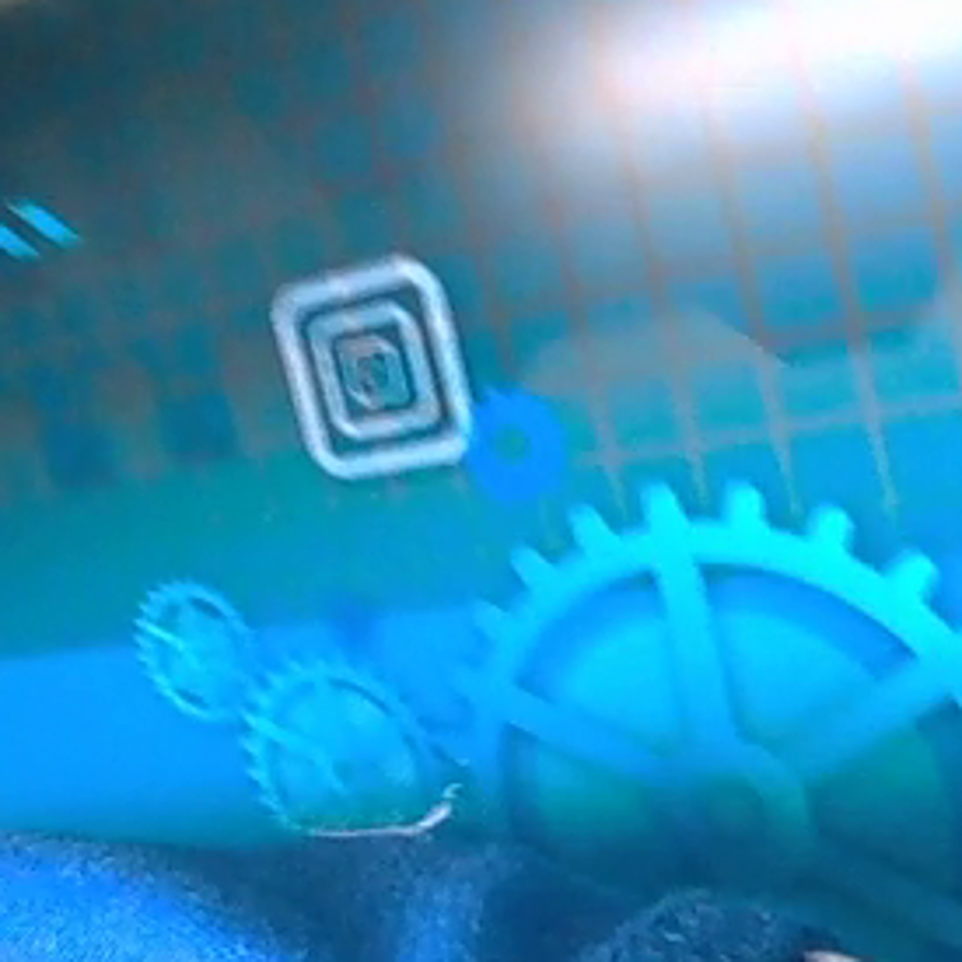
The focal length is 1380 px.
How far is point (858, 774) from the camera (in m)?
0.557
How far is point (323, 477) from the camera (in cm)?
65.6
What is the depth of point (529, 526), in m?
0.606
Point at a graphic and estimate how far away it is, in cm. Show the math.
Pixel: (369, 344)
Endpoints: (348, 271), (401, 471)
Apparent size = sqrt((401 - 348)^2 + (471 - 271)^2) = 207 px
Physical size ≈ 9.4 cm
Depth = focal length * physical size / apparent size = 1380 * 9.4 / 207 = 62.7 cm
